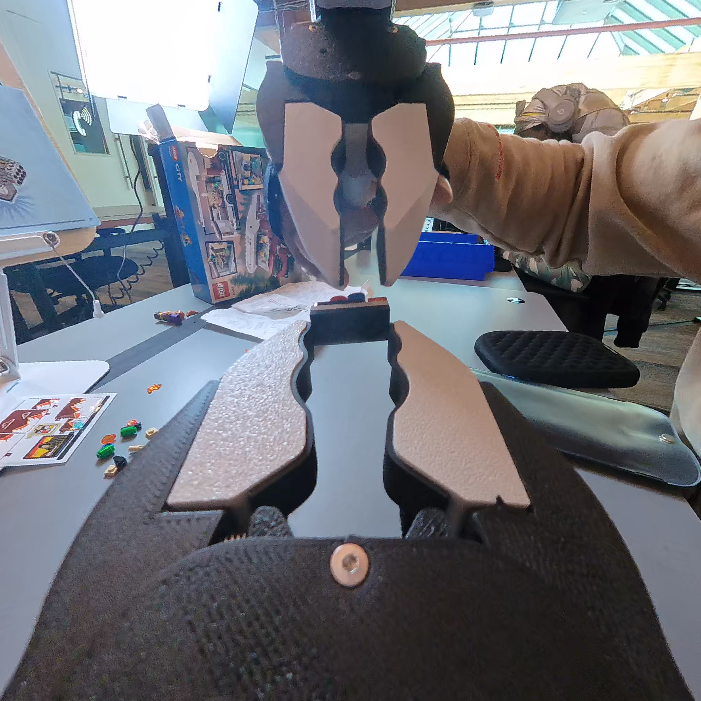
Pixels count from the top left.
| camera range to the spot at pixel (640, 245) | 30.3 centimetres. |
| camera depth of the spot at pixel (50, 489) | 24.5 centimetres. |
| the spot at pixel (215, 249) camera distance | 56.9 centimetres. |
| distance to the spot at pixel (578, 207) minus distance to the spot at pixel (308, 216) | 18.2 centimetres. |
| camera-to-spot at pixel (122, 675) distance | 4.0 centimetres. |
